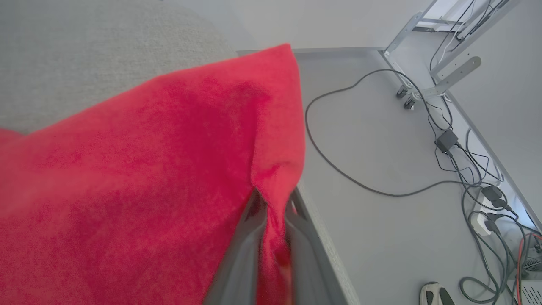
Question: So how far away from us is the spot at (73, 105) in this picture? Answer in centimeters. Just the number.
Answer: 17.5

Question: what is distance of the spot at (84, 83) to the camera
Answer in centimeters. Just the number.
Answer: 18.3

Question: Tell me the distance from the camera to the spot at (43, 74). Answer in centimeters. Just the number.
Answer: 17.9

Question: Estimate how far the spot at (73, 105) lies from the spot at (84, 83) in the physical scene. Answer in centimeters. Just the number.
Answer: 2.3

